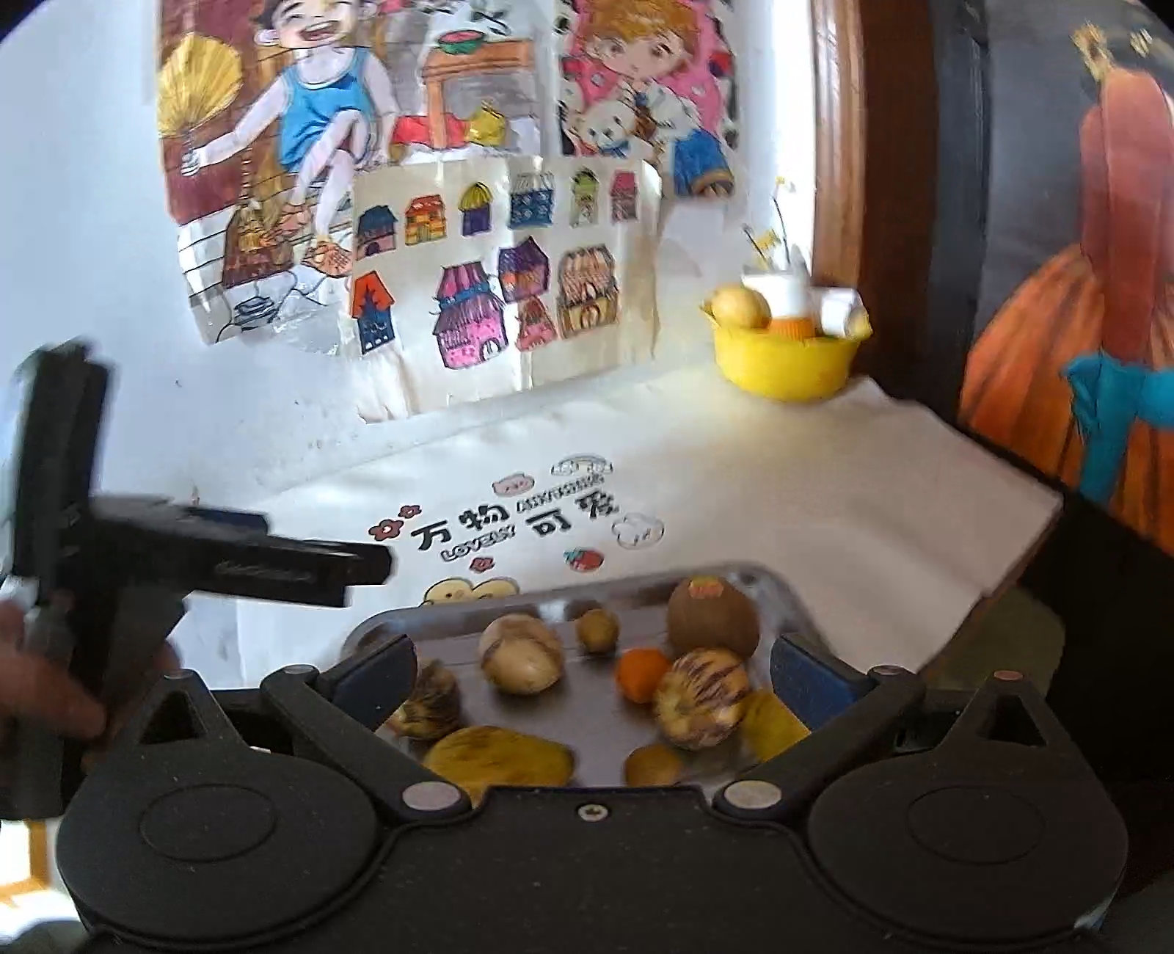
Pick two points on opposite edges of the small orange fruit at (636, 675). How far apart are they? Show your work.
Real size ≈ 3.4 cm
Endpoints: (625, 700), (651, 647)
Apparent size = √((651 - 625)² + (700 - 647)²) = 59 px
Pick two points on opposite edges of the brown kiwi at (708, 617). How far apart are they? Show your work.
Real size ≈ 5.7 cm
Endpoints: (666, 615), (760, 620)
Apparent size = √((760 - 666)² + (620 - 615)²) = 94 px
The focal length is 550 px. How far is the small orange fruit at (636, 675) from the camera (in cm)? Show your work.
Distance from the camera = focal length × real size / apparent size = 550 × 3.4 / 59 = 31.7 cm
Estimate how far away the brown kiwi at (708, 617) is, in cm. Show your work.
Distance from the camera = focal length × real size / apparent size = 550 × 5.7 / 94 = 33.4 cm
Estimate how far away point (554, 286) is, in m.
0.573
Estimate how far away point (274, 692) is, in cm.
7.7
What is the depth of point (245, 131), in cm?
32.9
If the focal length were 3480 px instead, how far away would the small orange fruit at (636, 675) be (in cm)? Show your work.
Distance from the camera = focal length × real size / apparent size = 3480 × 3.4 / 59 = 200.5 cm
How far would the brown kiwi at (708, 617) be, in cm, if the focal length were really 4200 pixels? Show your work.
Distance from the camera = focal length × real size / apparent size = 4200 × 5.7 / 94 = 254.7 cm
